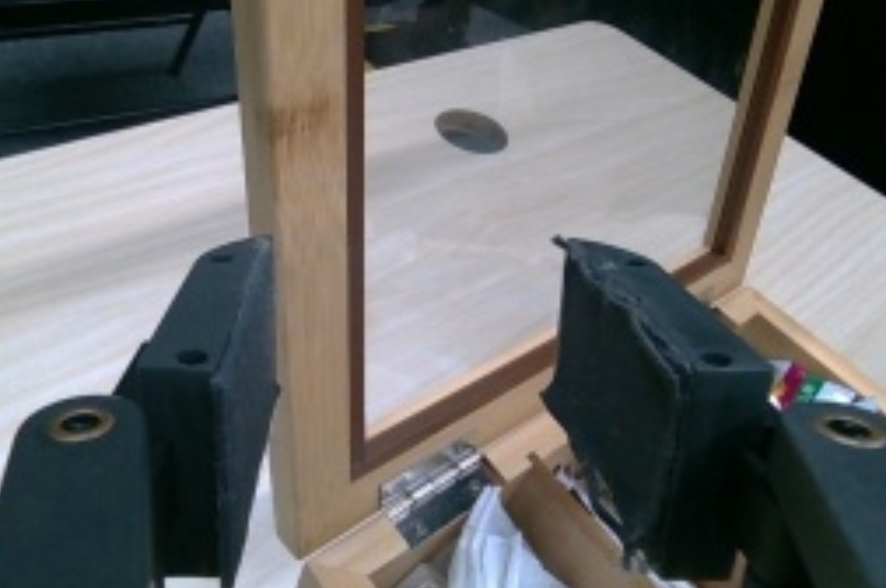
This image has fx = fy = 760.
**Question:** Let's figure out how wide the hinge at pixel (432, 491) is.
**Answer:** approx. 17 millimetres

